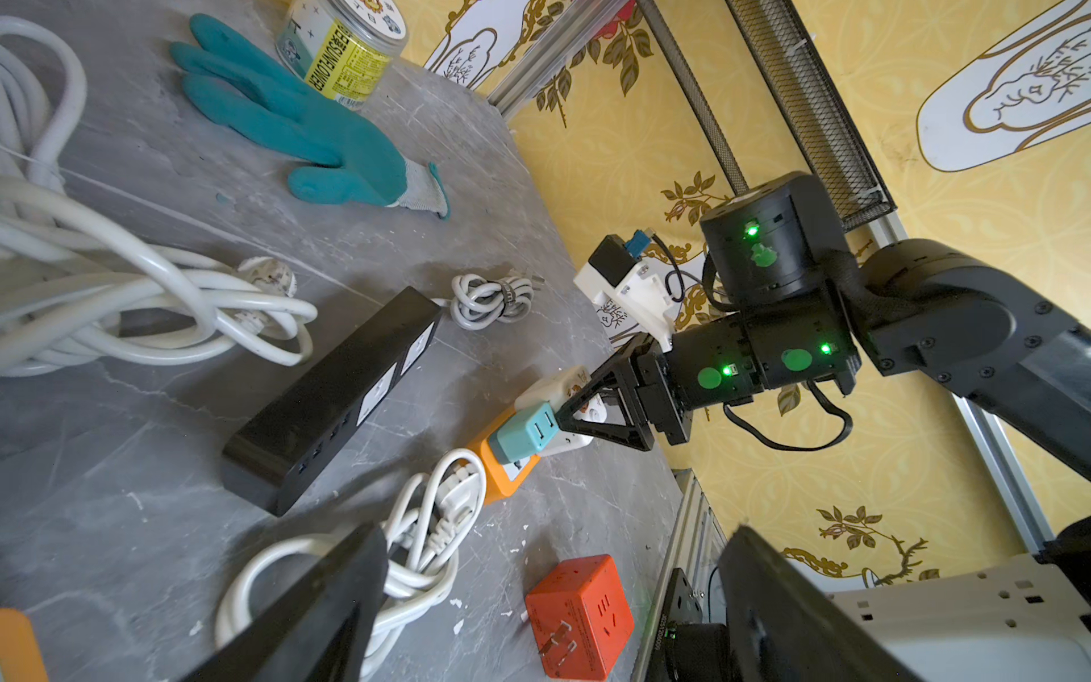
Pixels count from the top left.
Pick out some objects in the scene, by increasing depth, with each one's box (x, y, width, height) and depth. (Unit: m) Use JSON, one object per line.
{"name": "black power strip", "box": [223, 288, 219, 228], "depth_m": 0.179}
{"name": "white coiled power cable", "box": [214, 448, 272, 232], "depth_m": 0.260}
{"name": "teal work glove", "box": [170, 14, 279, 204], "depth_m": 0.281}
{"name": "orange plastic object", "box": [525, 555, 110, 126], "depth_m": 0.290}
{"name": "orange plastic object", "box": [467, 407, 74, 97], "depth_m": 0.306}
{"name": "white yellow tin can", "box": [276, 0, 131, 110], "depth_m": 0.329}
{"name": "gray bundled cord", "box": [432, 272, 112, 59], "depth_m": 0.349}

